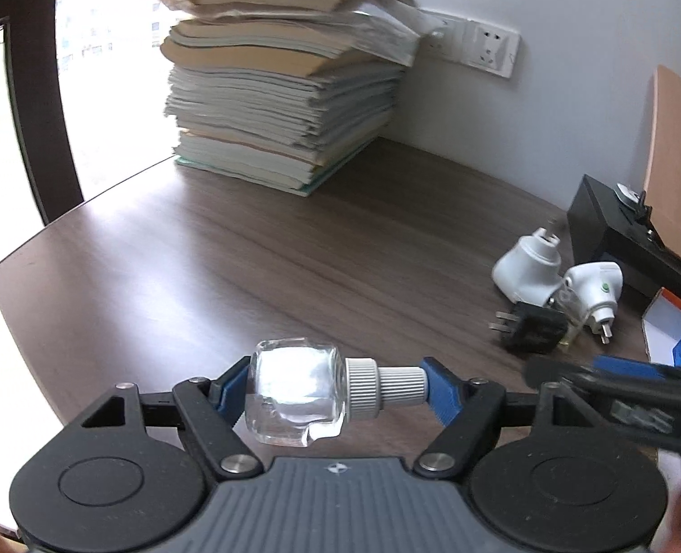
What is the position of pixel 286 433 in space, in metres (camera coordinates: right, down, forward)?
(-0.021, 0.060, 0.118)

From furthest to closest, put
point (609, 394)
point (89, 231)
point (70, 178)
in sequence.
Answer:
1. point (70, 178)
2. point (89, 231)
3. point (609, 394)

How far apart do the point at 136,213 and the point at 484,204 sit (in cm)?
42.1

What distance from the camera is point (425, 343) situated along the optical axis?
23.4 cm

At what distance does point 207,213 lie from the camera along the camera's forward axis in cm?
32.2

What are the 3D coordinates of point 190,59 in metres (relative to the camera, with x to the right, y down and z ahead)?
(-0.159, -0.233, 0.278)

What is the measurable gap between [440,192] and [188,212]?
301 mm

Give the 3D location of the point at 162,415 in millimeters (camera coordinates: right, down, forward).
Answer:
(-55, 42, 87)

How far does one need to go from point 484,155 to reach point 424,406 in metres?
0.449

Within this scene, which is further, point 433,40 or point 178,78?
point 433,40

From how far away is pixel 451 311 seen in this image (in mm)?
260

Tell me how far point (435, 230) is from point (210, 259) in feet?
0.734

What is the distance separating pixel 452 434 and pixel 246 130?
1.125 feet

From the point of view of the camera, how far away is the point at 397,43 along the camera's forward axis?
8.55 inches

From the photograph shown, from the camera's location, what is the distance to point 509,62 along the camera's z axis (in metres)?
0.384

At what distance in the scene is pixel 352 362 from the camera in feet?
0.438

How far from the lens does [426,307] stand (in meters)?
0.260

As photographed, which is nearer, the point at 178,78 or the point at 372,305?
the point at 372,305

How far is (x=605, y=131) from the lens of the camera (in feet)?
1.173

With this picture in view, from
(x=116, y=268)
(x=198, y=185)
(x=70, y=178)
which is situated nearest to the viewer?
(x=116, y=268)

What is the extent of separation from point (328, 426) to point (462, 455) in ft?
0.221

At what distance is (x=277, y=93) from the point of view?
0.288 metres

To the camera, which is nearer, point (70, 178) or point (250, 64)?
point (250, 64)
